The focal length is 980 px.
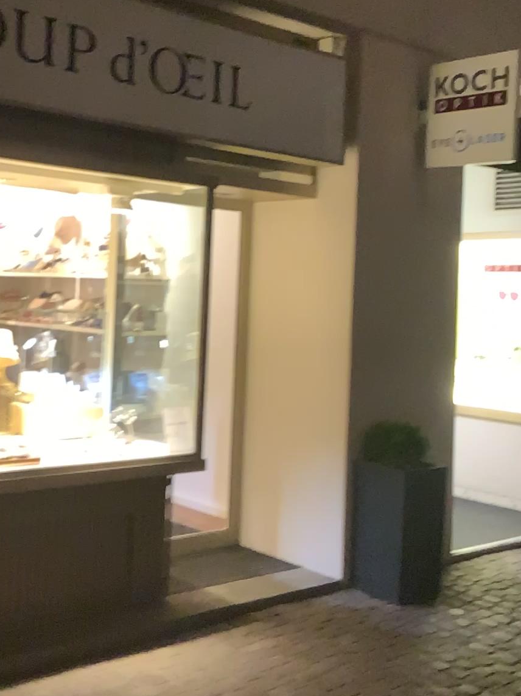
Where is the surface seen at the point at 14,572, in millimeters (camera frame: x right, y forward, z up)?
(-1116, 4512, -1015)

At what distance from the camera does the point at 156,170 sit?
4676 mm

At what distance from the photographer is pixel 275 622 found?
481cm

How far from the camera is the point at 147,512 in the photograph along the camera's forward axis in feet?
15.9

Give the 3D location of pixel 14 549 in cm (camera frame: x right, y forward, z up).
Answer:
(-111, 449, -91)

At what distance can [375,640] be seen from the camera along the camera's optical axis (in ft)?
15.3

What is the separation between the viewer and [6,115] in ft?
13.2

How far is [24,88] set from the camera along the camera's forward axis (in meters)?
4.05

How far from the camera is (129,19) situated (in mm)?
4381

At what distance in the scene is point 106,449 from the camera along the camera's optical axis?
182 inches

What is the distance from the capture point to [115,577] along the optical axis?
4.89 m

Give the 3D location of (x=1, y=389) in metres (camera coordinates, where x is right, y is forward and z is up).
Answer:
(-1.30, 4.90, -0.21)
